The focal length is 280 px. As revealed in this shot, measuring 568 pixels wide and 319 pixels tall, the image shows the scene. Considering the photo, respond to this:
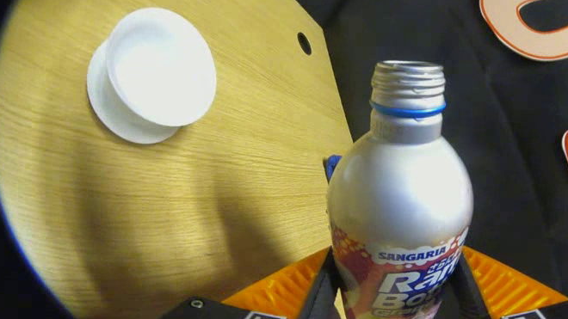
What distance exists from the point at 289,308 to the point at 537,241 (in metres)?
0.393

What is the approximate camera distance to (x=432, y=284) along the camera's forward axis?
3.76 inches

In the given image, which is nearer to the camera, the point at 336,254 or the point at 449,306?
the point at 336,254

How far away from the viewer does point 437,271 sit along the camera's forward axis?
3.58 inches

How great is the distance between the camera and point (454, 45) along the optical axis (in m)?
0.379

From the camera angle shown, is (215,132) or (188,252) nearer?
(188,252)

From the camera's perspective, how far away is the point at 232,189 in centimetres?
27.0

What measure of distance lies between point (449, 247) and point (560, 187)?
1.149 ft

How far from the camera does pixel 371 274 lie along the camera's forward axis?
0.324 ft

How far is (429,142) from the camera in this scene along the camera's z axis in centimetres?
8.3

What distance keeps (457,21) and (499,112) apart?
224 millimetres

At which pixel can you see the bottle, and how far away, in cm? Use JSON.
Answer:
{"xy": [400, 216], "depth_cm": 8.2}

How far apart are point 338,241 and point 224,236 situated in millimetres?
155

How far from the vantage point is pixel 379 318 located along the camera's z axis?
115mm

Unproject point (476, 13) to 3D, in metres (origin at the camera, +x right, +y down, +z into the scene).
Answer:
(0.332, -0.312, 0.350)

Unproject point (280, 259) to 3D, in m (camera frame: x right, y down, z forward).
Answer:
(-0.012, 0.112, 0.264)

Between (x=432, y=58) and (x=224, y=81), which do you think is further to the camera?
(x=432, y=58)

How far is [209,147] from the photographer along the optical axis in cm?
26.8
